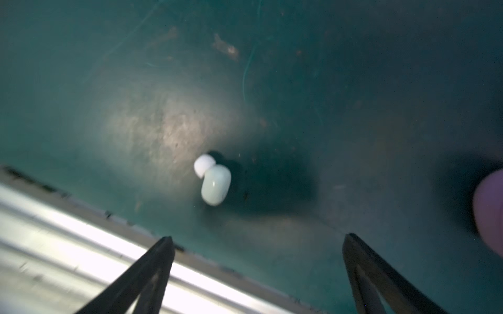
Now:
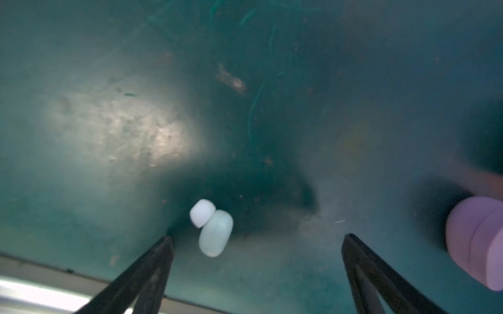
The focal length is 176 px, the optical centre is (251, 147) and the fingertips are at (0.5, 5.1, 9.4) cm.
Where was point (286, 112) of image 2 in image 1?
[277, 74]
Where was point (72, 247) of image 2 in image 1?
[108, 192]
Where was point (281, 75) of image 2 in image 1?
[270, 39]
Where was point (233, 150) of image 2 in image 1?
[230, 111]
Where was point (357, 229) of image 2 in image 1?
[360, 198]
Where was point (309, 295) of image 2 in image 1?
[312, 264]
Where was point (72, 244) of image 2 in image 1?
[108, 190]
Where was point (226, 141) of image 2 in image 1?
[224, 103]
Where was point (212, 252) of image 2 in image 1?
[212, 201]
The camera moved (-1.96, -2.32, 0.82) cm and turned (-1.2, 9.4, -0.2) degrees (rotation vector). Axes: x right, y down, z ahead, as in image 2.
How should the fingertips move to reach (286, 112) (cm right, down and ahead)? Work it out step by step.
Match in image 1: (277, 74)
Lens distortion: small, but non-square pixels can throw off triangulation
Estimated depth ≈ 9.1 cm
Right of the camera ≈ 1.8 cm
Down from the camera ≈ -1.6 cm
Offset = (right, down, depth) - fingertips = (1.8, -1.6, 9.1) - (0.5, 5.1, 9.4) = (1.3, -6.7, -0.3) cm
Is that point where the fingertips would close? no
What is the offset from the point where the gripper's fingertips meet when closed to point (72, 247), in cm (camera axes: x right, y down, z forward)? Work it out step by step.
Match in image 1: (108, 192)
Lens distortion: small
With the camera's turn undone = (108, 192) rotated by (1.2, -9.4, 0.2) degrees = (53, 195)
Shift in y = 195 - 247 = -52 px
Pixels from centre = 195 - 147 = 48 px
Depth = (focal length · move down - pixels from centre · move ahead) / shift = (176 · (-2.32) - 48 · 0.82) / (-52) = (-408.32 - 39.36) / (-52) = -447.68 / (-52) = 8.6 cm
Right of the camera ≈ -8.8 cm
Down from the camera ≈ 4.6 cm
Offset = (right, down, depth) - fingertips = (-8.8, 4.6, 8.6) - (0.5, 5.1, 9.4) = (-9.3, -0.5, -0.8) cm
Is that point where the fingertips would close? no
